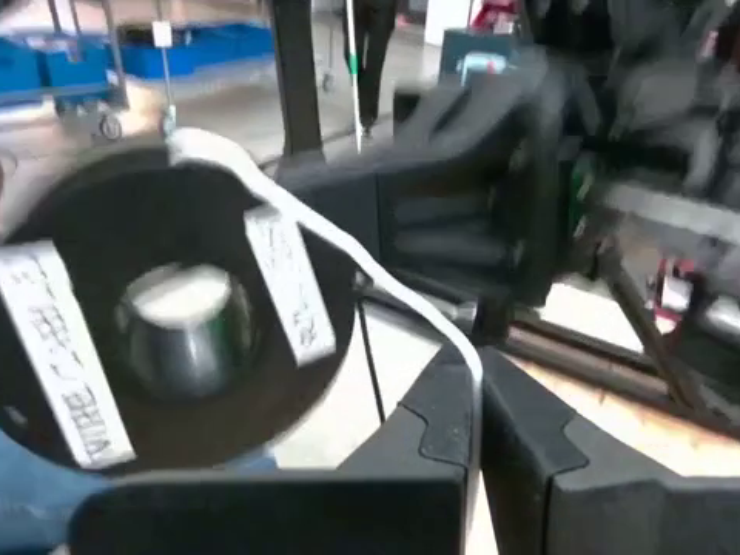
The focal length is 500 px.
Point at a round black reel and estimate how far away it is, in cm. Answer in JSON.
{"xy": [139, 215], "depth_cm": 8.9}
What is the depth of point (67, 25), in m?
2.87
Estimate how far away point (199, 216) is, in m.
0.10
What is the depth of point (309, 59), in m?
0.52
